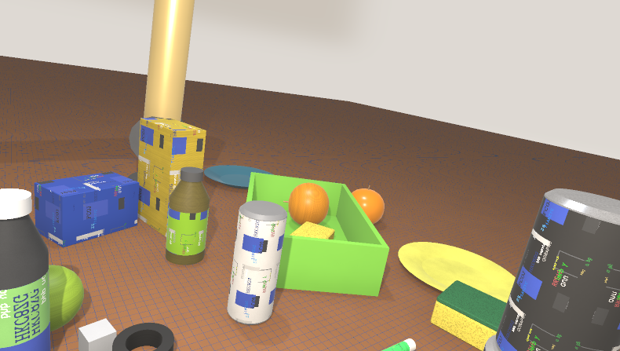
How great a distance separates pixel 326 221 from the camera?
0.76 meters

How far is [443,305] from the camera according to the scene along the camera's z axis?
0.47 meters

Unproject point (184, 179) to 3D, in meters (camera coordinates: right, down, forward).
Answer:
(-0.169, 0.006, 0.497)

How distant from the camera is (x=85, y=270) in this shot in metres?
0.47

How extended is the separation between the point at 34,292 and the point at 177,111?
1.558 feet

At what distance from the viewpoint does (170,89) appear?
0.68 meters

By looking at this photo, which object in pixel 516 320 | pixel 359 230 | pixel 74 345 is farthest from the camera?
pixel 359 230

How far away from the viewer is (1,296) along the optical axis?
26.7 cm

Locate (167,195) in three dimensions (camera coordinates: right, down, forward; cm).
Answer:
(-22.0, 3.1, 56.9)

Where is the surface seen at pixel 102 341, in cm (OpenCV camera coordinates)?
(-18.9, 15.1, 33.4)

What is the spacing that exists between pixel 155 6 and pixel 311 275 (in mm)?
532

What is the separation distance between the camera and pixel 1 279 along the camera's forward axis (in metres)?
0.26

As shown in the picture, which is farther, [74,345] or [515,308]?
[74,345]

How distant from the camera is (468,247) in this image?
2.486ft

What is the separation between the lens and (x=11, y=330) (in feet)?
0.91

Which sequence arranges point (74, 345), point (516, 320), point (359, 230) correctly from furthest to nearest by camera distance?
point (359, 230), point (74, 345), point (516, 320)

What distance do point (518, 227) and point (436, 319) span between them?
60.8cm

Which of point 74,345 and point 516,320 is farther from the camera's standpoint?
point 74,345

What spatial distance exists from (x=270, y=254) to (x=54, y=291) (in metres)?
0.20

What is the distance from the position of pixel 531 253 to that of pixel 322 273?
0.30 m

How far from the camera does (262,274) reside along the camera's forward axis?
15.71 inches

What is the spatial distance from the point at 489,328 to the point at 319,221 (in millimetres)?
330
